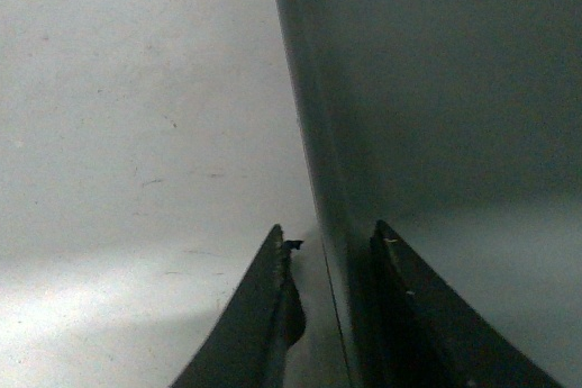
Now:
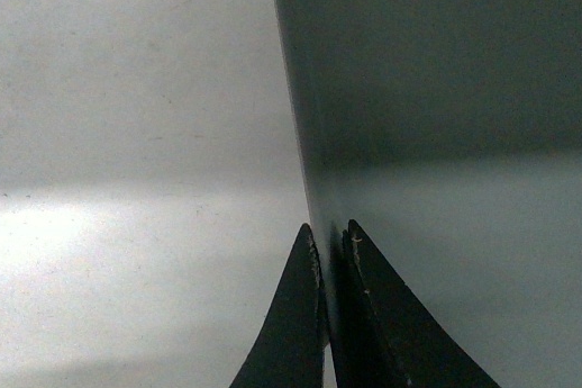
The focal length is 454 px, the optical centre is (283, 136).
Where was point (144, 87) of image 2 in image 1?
[138, 105]
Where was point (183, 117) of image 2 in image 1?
[195, 147]
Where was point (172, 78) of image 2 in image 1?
[178, 90]
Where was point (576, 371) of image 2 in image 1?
out of view
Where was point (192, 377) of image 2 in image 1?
out of view
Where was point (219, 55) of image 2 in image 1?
[246, 54]
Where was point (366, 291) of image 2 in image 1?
on the gripper
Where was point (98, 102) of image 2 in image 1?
[71, 131]
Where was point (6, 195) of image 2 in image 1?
out of view
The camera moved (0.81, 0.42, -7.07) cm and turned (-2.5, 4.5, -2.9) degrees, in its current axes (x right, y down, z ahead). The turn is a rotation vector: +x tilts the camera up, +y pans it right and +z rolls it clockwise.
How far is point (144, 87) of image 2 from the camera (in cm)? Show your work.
Match in image 1: (138, 105)
Lens distortion: small
Corrected for the turn = (138, 105) rotated by (2.5, -4.5, 2.9) degrees = (99, 75)
Disparity in x = 99 - 144 = -45 px
Pixels from centre = 99 - 283 = -184 px
Depth = (focal length * move right - pixels from centre * move ahead) / disparity = (454 * 0.81 - (-184) * (-7.07)) / (-45) = (367.74 - 1300.88) / (-45) = -933.14 / (-45) = 20.7 cm
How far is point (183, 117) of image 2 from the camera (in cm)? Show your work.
Match in image 1: (195, 147)
Lens distortion: small
Corrected for the turn = (195, 147) rotated by (2.5, -4.5, 2.9) degrees = (157, 122)
Disparity in x = 157 - 183 = -26 px
Pixels from centre = 157 - 283 = -126 px
Depth = (focal length * move right - pixels from centre * move ahead) / disparity = (454 * 0.81 - (-126) * (-7.07)) / (-26) = (367.74 - 890.82) / (-26) = -523.08 / (-26) = 20.1 cm
